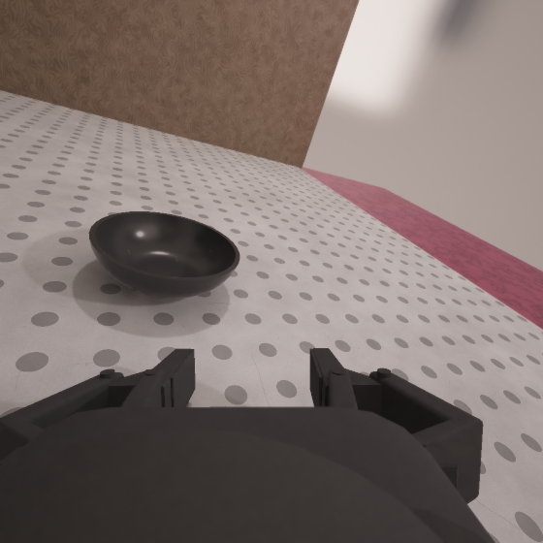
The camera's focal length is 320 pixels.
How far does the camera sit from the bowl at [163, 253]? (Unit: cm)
Approximately 23.4cm
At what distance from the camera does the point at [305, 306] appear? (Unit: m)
Approximately 0.240m
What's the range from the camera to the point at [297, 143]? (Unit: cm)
Approximately 81.0cm
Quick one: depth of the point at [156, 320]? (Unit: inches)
Approximately 7.0in
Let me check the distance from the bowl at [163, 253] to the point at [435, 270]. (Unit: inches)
Approximately 13.9in
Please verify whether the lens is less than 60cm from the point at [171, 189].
Yes
